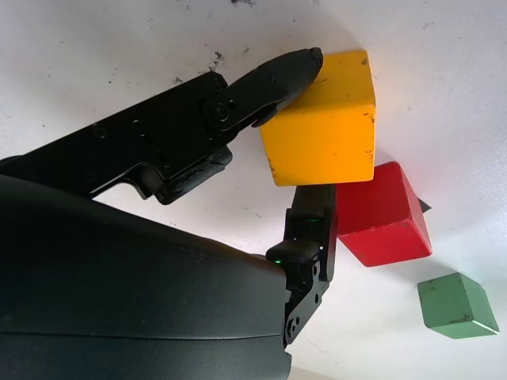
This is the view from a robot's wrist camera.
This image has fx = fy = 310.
(1) Estimate the real-world distance between the green block near [456, 309] and the yellow block near [319, 142]. (in inches) Digits only.
Solution: 10.2
(2) Planning a pinch grasp on the green block near [456, 309]: how wide is it? (in inches) Digits only.
Solution: 2.4
(3) Is the green block near [456, 309] or the yellow block near [319, 142] the nearer one?
Solution: yellow block
